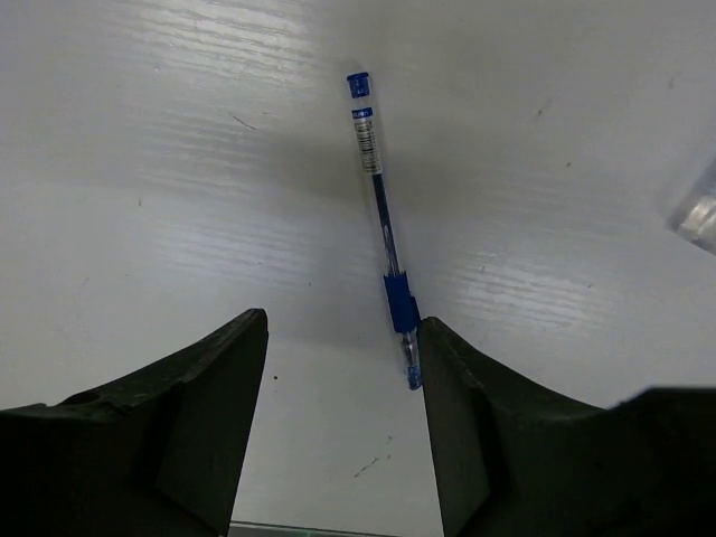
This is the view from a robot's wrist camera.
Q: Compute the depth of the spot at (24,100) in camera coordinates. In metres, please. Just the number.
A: 0.168
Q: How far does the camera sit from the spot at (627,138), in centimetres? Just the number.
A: 18.0
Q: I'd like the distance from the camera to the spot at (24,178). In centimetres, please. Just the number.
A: 18.1
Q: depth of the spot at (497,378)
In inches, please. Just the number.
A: 3.5
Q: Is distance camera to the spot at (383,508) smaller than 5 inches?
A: no
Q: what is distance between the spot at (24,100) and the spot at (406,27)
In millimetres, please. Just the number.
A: 149
